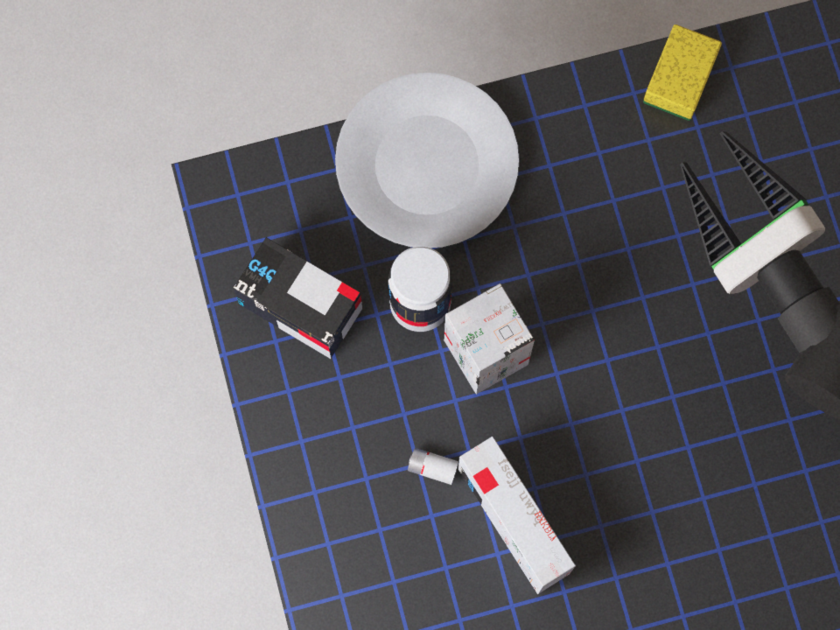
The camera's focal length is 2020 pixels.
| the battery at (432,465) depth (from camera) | 2.16 m. |
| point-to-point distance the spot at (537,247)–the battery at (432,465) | 0.28 m. |
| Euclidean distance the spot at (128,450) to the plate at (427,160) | 0.85 m. |
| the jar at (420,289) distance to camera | 2.10 m. |
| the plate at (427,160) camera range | 2.26 m. |
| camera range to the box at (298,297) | 2.15 m. |
